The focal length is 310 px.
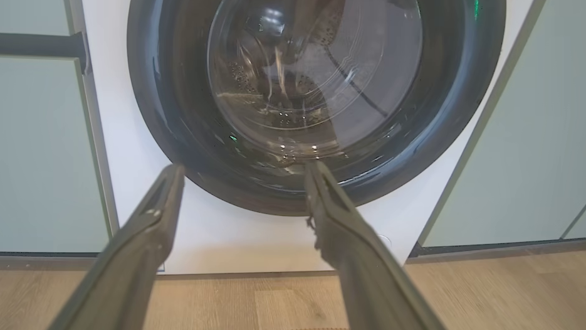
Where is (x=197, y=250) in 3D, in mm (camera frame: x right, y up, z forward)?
(-183, -163, 589)

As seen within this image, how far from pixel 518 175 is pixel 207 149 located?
630mm

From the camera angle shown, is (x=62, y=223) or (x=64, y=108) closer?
(x=64, y=108)

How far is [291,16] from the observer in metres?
0.400

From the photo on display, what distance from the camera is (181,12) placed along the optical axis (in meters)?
0.328

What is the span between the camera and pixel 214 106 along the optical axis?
426mm

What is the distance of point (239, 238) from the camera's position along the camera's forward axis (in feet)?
1.933

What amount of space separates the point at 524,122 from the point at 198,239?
2.078 ft

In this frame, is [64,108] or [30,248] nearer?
[64,108]

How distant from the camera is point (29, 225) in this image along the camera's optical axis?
19.30 inches

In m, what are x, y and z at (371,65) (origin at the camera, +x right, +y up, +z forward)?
(0.117, 0.148, 0.464)

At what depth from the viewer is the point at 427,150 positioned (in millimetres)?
501

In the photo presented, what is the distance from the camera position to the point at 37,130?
0.395m

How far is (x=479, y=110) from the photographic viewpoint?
0.544m

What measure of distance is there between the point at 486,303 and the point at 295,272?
0.434 meters

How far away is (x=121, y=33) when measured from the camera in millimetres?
340

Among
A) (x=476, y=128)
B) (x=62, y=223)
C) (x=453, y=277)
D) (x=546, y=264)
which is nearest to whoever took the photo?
(x=62, y=223)

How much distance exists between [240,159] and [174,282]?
34.9 cm

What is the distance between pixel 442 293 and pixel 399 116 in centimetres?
48.7

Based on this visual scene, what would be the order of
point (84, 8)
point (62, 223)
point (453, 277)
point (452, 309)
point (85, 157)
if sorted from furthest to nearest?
1. point (453, 277)
2. point (452, 309)
3. point (62, 223)
4. point (85, 157)
5. point (84, 8)

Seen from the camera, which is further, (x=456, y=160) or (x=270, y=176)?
(x=456, y=160)

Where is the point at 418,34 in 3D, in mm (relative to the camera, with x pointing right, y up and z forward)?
(171, 178, 426)

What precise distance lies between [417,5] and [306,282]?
565 millimetres
